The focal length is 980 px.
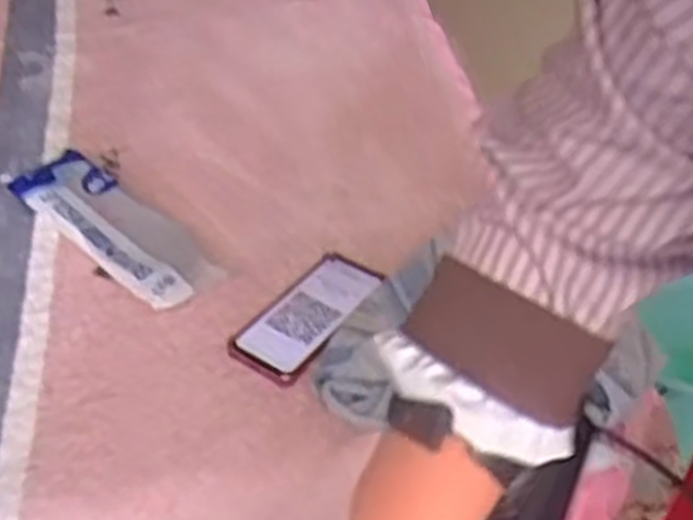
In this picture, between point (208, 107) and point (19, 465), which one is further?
point (208, 107)

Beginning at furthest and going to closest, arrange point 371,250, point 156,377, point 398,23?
point 398,23 → point 371,250 → point 156,377

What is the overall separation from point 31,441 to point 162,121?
0.528 metres

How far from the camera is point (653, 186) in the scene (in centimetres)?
37.6

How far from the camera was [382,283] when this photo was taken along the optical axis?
3.193 feet

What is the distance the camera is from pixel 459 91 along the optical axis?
1335mm

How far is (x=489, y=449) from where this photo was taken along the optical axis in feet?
1.366

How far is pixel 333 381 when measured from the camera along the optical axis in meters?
0.884

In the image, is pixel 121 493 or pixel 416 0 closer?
pixel 121 493

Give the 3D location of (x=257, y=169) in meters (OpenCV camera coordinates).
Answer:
(-0.108, -0.110, 1.178)

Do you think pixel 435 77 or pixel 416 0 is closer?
pixel 435 77

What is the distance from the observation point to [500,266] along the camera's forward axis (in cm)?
42.4

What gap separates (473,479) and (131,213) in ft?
2.381

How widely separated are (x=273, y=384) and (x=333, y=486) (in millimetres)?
124

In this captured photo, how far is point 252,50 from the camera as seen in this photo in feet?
4.671

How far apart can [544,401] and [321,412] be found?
1.559 ft

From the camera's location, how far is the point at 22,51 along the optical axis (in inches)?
57.33

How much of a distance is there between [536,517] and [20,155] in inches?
37.44

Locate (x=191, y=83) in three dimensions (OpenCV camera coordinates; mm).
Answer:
(-217, -246, 1340)

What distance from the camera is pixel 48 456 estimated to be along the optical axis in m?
0.854

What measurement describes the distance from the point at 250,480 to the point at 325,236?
12.51 inches

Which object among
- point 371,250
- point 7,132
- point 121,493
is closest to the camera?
point 121,493

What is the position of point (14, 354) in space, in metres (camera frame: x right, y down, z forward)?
(-0.322, 0.091, 0.948)
